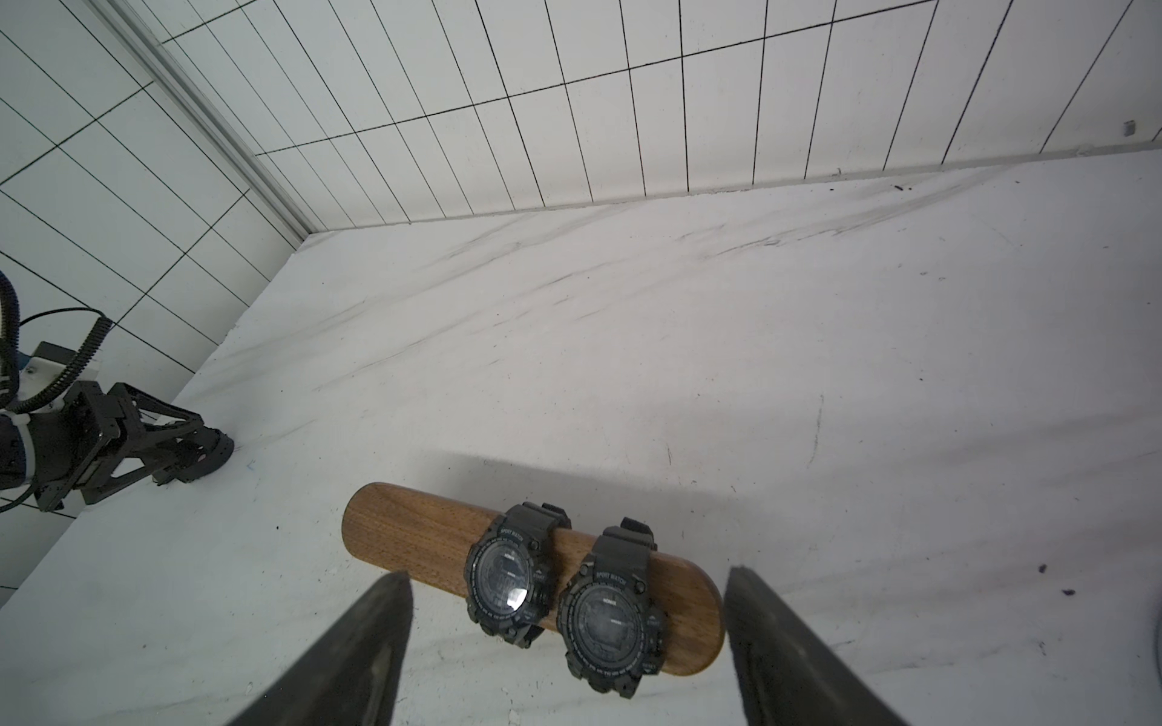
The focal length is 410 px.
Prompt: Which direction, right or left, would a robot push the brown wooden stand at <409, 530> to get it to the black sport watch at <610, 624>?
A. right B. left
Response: A

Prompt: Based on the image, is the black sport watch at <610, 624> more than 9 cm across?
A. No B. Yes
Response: A

